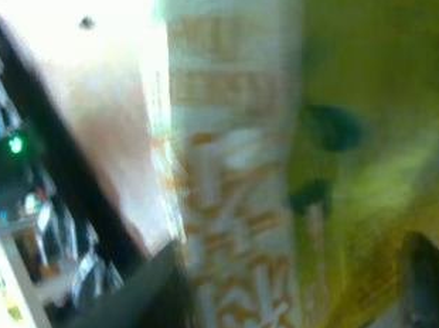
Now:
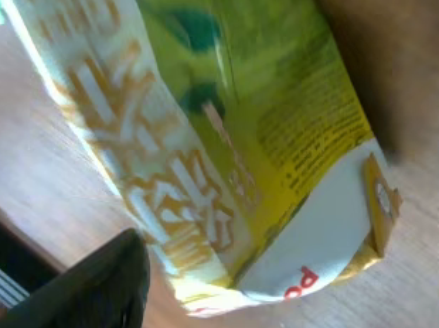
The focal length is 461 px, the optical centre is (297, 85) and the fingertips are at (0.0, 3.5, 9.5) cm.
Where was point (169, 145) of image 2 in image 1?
[261, 244]
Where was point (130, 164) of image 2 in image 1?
[215, 256]
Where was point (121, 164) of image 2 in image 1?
[205, 253]
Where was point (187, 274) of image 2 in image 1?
out of view
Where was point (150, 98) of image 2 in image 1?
[263, 188]
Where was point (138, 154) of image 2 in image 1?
[226, 247]
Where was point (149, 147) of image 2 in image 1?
[240, 242]
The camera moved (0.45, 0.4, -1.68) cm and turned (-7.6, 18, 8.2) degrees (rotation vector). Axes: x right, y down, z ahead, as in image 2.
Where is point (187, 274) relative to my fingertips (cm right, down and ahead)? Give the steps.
Same point in image 1: out of view, so can't triangulate
Estimated depth ≈ 9.2 cm
Right of the camera = (x - centre x) * depth / focal length = (187 - 297) * 9.2 / 461 = -2.2 cm
Down from the camera = (y - centre y) * depth / focal length = (274 - 85) * 9.2 / 461 = 3.8 cm
From the fingertips = (right, down, depth) - fingertips = (-2.2, 3.8, 9.2) - (0.0, 3.5, 9.5) = (-2.2, 0.3, -0.3) cm
Between the fingers? maybe
